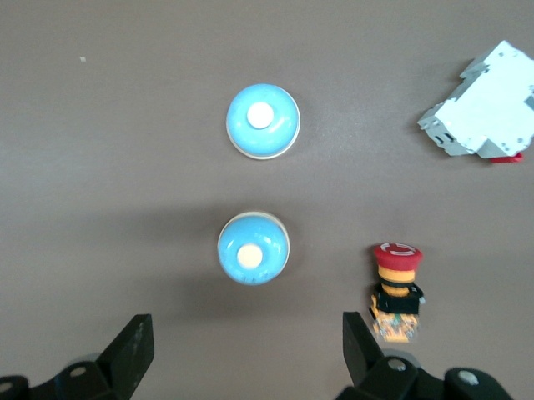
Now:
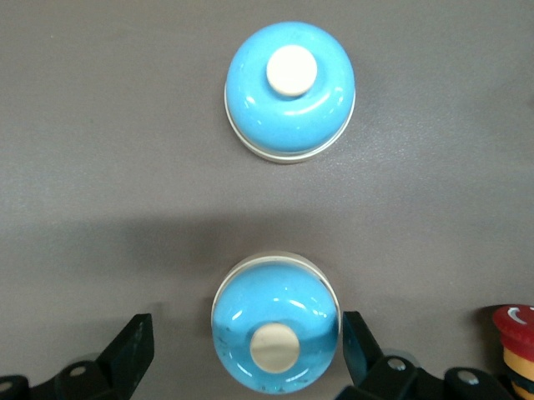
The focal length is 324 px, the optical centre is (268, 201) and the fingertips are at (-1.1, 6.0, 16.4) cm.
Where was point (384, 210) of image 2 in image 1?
[318, 188]
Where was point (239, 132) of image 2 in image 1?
[234, 142]
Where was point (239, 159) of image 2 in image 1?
[235, 157]
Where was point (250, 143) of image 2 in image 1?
[241, 149]
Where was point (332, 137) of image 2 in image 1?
[286, 146]
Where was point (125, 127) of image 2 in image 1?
[167, 138]
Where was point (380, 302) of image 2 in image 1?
[312, 242]
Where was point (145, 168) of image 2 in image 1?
[179, 162]
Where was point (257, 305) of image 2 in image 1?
[241, 236]
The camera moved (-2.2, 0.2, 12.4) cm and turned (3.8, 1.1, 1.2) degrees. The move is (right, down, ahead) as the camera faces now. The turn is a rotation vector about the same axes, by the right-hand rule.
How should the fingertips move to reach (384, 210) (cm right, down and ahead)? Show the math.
Same point in image 1: (318, 188)
Lens distortion: small
Corrected for the turn = (318, 188) rotated by (-3.8, -1.1, -1.2) degrees = (312, 209)
Disparity in x = 312 − 384 = -72 px
Pixels from centre = 312 − 268 = 44 px
Depth = (focal length × move right − pixels from centre × move ahead) / disparity = (324 × (-2.2) − 44 × 12.4) / (-72) = (-712.8 − 545.6) / (-72) = -1258.4 / (-72) = 17.5 cm
Right of the camera = (x − centre x) × depth / focal length = (384 − 268) × 17.5 / 324 = 6.3 cm
Down from the camera = (y − centre y) × depth / focal length = (210 − 201) × 17.5 / 324 = 0.5 cm
From the fingertips = (right, down, depth) − fingertips = (6.3, 0.5, 17.5) − (-1.1, 6.0, 16.4) = (7.4, -5.5, 1.1) cm
If I closed now, would that point be between the fingertips? no
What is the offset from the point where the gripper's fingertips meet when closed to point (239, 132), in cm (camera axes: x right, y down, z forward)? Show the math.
Same point in image 1: (234, 142)
Lens distortion: small
Corrected for the turn = (234, 142) rotated by (-3.8, -1.1, -1.2) degrees = (227, 165)
Disparity in y = 165 − 132 = 33 px
Pixels from centre = 165 − 201 = -36 px
Depth = (focal length × move down − pixels from centre × move ahead) / disparity = (324 × 0.2 − (-36) × 12.4) / 33 = (64.8 − (-446.4)) / 33 = 511.2 / 33 = 15.5 cm
Right of the camera = (x − centre x) × depth / focal length = (239 − 268) × 15.5 / 324 = -1.4 cm
Down from the camera = (y − centre y) × depth / focal length = (132 − 201) × 15.5 / 324 = -3.3 cm
From the fingertips = (right, down, depth) − fingertips = (-1.4, -3.3, 15.5) − (-1.1, 6.0, 16.4) = (-0.3, -9.3, -0.9) cm
If I closed now, would that point be between the fingertips? no
